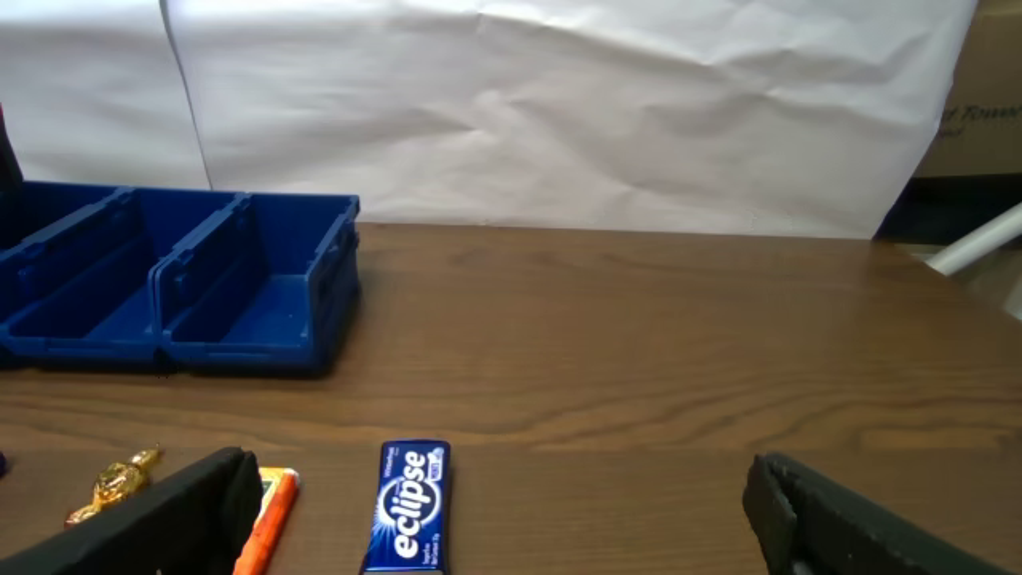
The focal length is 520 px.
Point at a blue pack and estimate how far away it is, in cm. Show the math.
Location: (408, 510)
Endpoints: (375, 506), (449, 508)
Size in pixels = sqrt((449 - 375)^2 + (508 - 506)^2) = 74 px
True size: about 3.6 cm
Depth = focal length * true size / size in pixels = 520 * 3.6 / 74 = 25.3 cm
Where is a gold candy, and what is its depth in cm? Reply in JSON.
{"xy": [112, 483], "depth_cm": 27.1}
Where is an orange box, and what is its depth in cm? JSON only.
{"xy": [269, 515], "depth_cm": 9.0}
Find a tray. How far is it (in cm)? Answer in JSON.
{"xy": [178, 288], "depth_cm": 34.8}
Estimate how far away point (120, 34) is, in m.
0.491
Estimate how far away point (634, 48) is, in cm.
53.1
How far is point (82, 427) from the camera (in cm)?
31.9
